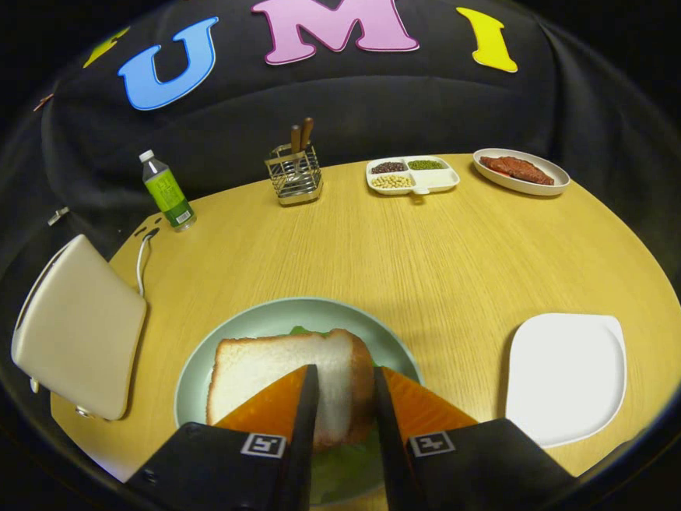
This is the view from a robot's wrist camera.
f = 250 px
From where the picture was taken, the point at (222, 435) is about 6.1 cm away.
The distance from the round light-wood table @ (403, 253) to the point at (222, 435) is 26.3 cm.
The distance between the camera and the round pale green plate @ (247, 327) comes out to 21.8 cm.
From the viewpoint of this photo, the point at (402, 246) is 29.4 cm away.
Between the point at (464, 386) and the green label @ (166, 191), the object deeper in the scene is the green label @ (166, 191).
